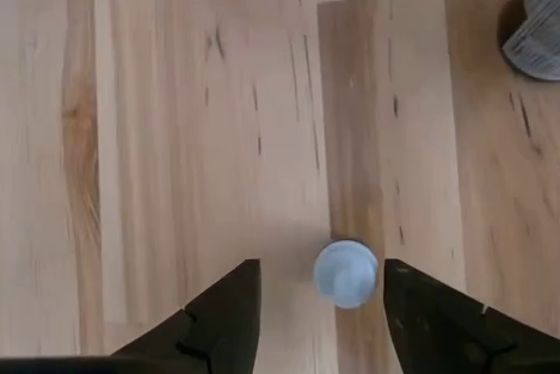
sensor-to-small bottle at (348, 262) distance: 112 millimetres
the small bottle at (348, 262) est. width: 18 millimetres
